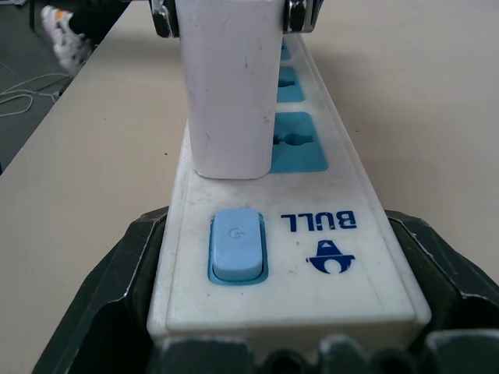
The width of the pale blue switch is 1.1 cm.
